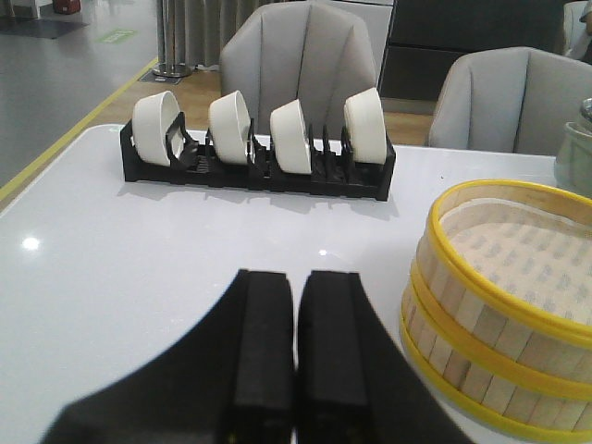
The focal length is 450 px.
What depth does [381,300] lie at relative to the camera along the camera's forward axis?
51.0 centimetres

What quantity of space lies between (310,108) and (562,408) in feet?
4.092

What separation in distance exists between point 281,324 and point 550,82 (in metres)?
1.155

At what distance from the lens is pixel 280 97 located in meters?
1.512

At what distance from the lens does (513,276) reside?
1.355 ft

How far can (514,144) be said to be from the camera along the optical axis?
1.082m

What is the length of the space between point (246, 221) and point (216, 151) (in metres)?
0.131

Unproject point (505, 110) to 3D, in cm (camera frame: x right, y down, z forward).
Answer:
(48.3, -21.0, 105.7)

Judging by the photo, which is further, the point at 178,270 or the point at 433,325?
the point at 178,270

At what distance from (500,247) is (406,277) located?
13.1 centimetres

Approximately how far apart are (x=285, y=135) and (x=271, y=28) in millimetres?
902

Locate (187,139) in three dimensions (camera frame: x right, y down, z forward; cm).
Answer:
(-18.3, -10.4, 75.7)

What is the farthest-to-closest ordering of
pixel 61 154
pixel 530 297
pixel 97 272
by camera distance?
pixel 61 154 > pixel 97 272 > pixel 530 297

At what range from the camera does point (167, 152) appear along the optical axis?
2.208ft

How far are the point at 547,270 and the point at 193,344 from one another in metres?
0.425

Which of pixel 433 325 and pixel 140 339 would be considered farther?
pixel 140 339

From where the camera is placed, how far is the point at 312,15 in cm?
145.4

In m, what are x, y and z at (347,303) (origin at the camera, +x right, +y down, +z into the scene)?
(0.011, 0.022, 0.098)

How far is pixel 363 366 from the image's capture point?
3.12 inches

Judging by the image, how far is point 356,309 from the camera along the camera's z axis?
3.83 inches

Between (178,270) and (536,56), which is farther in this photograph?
(536,56)

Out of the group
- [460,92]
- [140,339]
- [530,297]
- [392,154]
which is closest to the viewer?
[530,297]

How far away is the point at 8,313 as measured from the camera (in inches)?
17.49
